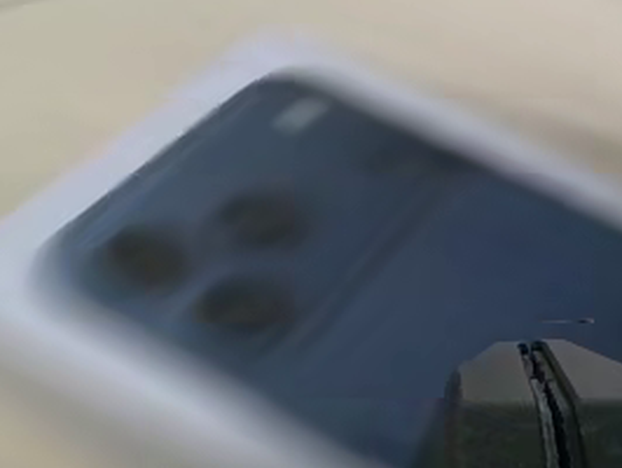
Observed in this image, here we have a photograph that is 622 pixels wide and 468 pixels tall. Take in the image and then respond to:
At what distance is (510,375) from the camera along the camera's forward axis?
80mm

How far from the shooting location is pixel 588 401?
0.242ft

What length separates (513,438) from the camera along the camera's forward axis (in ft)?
0.23

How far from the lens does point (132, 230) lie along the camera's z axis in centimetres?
18.3

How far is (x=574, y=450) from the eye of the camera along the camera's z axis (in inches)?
2.70

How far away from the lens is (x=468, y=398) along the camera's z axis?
7.5 centimetres
